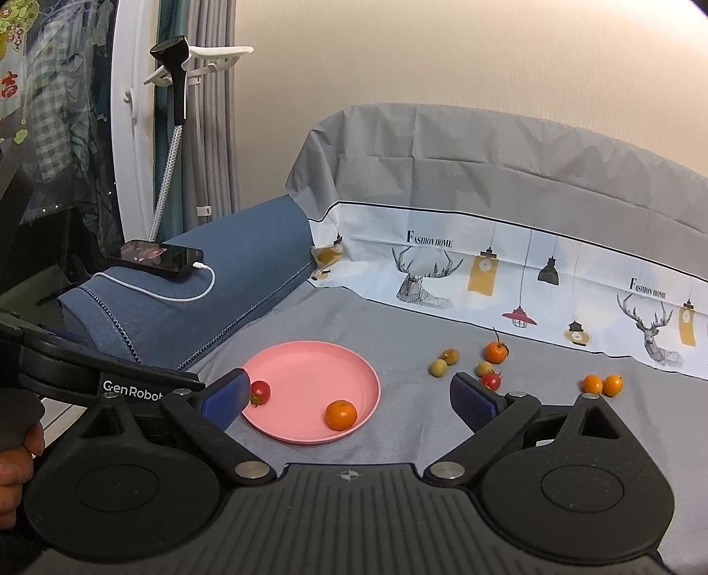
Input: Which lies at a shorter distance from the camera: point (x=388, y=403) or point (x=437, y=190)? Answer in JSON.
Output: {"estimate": "point (x=388, y=403)"}
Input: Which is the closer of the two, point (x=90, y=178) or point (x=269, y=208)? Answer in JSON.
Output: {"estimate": "point (x=269, y=208)"}
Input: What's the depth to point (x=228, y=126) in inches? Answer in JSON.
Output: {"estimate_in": 40.6}
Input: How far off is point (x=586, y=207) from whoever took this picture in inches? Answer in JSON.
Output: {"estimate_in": 24.6}
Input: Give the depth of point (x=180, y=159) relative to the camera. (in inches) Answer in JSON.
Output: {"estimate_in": 32.9}
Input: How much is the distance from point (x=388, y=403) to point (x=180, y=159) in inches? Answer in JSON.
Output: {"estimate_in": 34.7}
